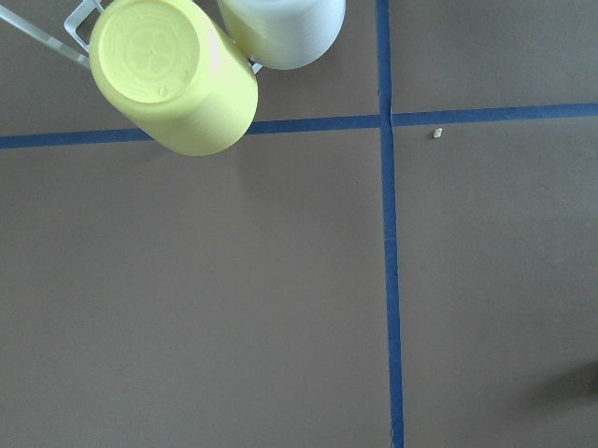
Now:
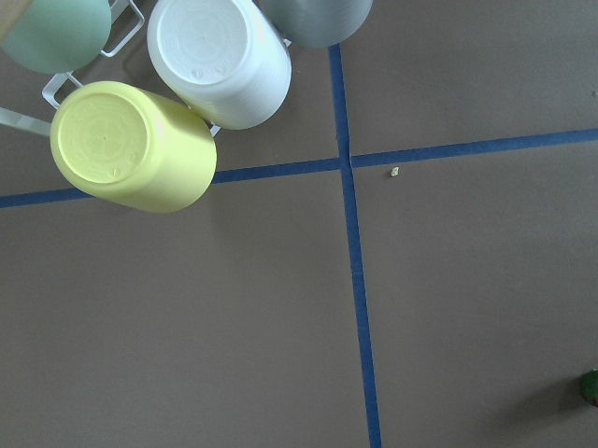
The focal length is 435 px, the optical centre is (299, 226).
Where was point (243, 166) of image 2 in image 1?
[276, 118]
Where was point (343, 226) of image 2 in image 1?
[378, 188]
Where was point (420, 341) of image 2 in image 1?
[450, 313]
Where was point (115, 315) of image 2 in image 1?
[131, 268]
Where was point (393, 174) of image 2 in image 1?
[436, 135]
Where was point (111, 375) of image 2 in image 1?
[123, 332]
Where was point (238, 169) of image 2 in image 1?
[271, 121]
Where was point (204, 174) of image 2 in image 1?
[247, 111]
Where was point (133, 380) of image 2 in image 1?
[146, 338]
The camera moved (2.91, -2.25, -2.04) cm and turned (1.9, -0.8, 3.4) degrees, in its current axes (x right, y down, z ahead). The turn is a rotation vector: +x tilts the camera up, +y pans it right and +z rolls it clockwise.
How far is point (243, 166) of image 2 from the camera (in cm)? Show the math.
In image 1: (276, 118)
Lens distortion: small
With the camera's turn undone = (276, 118) rotated by (-1.9, 0.8, -3.4) degrees = (276, 135)
Disparity in x = 276 - 243 = 33 px
Pixels from centre = 276 - 299 = -23 px
Depth = (focal length * move right - pixels from centre * move ahead) / disparity = (435 * 2.91 - (-23) * (-2.04)) / 33 = (1265.85 - 46.92) / 33 = 1218.93 / 33 = 36.9 cm
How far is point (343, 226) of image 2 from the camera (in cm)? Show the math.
In image 1: (378, 188)
Lens distortion: small
With the camera's turn undone = (378, 188) rotated by (-1.9, 0.8, -3.4) degrees = (382, 198)
Disparity in x = 382 - 343 = 39 px
Pixels from centre = 382 - 299 = 83 px
Depth = (focal length * move right - pixels from centre * move ahead) / disparity = (435 * 2.91 - 83 * (-2.04)) / 39 = (1265.85 - (-169.32)) / 39 = 1435.17 / 39 = 36.8 cm
